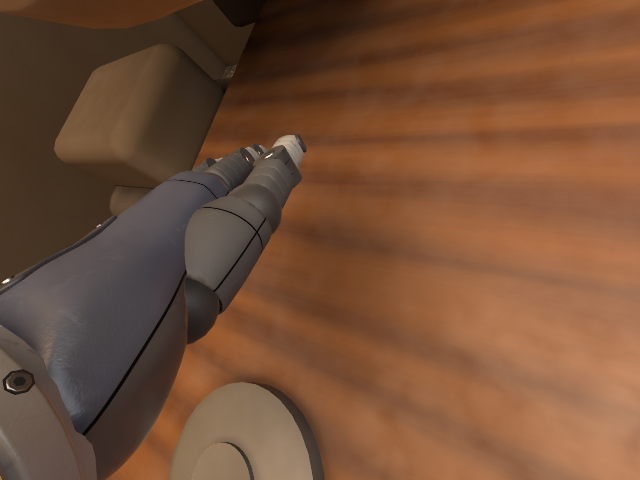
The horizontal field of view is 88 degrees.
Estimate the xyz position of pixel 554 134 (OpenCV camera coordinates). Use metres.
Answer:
(0.164, -0.074, 0.234)

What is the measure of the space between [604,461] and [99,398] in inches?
8.93

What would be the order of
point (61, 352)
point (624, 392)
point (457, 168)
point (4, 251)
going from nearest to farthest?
point (61, 352)
point (624, 392)
point (457, 168)
point (4, 251)

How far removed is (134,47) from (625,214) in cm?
212.6

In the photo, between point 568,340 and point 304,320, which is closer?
point 568,340

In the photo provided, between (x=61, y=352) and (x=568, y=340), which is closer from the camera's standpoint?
(x=61, y=352)

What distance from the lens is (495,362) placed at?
20.5cm

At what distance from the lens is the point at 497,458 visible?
0.19 m

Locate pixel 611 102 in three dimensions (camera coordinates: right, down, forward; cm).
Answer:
(19.4, -9.2, 22.3)

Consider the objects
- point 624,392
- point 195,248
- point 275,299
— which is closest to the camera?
point 195,248

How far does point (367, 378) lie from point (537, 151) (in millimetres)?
202

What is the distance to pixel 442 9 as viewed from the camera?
329 millimetres

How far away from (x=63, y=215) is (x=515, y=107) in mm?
1874

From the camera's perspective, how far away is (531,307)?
0.21 m

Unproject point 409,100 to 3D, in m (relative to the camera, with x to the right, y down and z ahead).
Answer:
(0.083, -0.130, 0.310)

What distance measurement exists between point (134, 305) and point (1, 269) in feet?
6.12

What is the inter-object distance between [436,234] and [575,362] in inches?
4.42

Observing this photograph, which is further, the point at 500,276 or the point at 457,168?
the point at 457,168

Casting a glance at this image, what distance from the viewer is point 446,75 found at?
29.9 centimetres

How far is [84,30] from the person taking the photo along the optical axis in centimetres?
153.3

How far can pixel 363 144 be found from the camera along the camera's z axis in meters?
0.32

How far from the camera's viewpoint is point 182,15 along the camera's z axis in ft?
6.08

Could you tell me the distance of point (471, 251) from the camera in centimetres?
23.5
